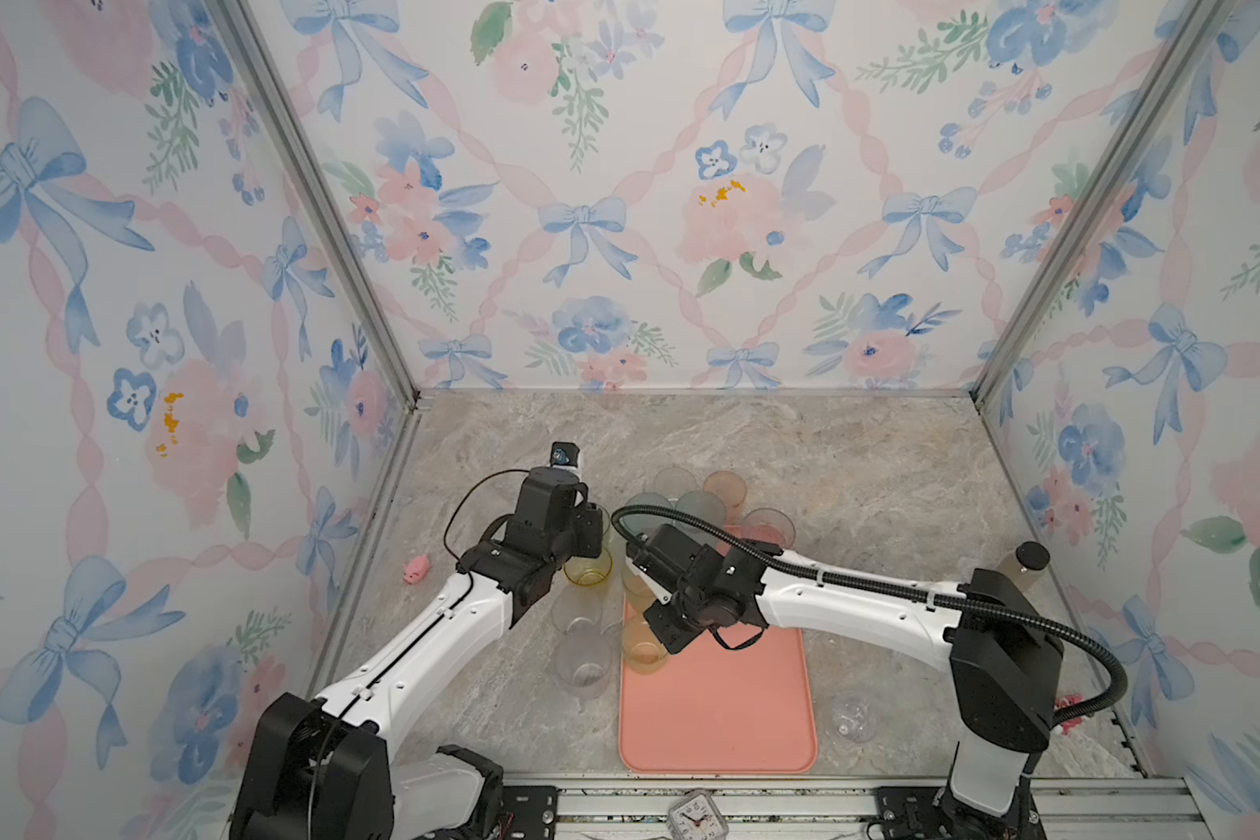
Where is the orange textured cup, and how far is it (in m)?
(725, 485), 1.037 m
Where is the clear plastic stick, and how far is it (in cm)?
(839, 837), 74.7 cm
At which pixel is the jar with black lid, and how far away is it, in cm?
(1033, 555), 89.8 cm
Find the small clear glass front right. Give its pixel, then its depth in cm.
(855, 720), 82.2 cm
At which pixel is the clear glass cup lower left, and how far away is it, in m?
(583, 660), 0.886 m
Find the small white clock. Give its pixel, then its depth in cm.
(697, 821), 73.6 cm
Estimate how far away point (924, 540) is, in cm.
103.1
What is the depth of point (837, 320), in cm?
116.2
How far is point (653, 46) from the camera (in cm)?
81.4
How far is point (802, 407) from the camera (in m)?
1.234
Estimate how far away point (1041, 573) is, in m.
0.897
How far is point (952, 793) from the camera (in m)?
0.644
